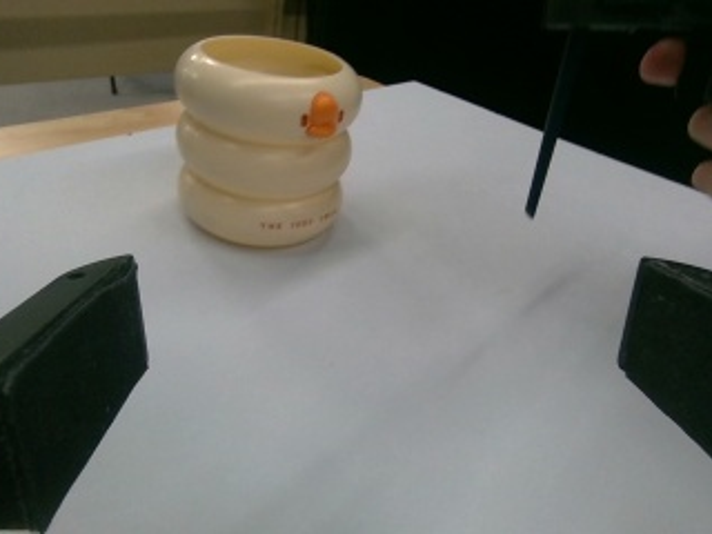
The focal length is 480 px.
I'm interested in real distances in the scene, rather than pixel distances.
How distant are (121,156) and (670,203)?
0.467 metres

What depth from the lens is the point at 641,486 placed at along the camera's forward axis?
0.672ft

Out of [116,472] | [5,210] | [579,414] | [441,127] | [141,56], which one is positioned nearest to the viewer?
[116,472]

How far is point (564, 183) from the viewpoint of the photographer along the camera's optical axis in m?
0.442

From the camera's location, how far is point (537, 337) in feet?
0.881

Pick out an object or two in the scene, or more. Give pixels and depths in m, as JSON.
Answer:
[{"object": "cup", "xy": [263, 139], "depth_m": 0.243}]

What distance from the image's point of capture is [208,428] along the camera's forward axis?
0.615 ft

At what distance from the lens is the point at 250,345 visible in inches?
8.87

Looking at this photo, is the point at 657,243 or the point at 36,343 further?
the point at 657,243

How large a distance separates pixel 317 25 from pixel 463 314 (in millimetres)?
1554

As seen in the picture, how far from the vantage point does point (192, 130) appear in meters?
0.257

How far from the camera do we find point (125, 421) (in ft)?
0.599

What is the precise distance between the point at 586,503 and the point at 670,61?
19.7 centimetres

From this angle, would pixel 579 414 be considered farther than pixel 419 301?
No

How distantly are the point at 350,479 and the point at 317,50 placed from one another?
0.781ft

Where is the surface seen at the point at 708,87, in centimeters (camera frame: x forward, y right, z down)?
(22.3, 15.8, -8.0)

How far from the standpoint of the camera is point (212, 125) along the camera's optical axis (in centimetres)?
24.5

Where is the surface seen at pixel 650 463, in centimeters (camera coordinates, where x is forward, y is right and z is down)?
(21.5, 12.8, 8.6)
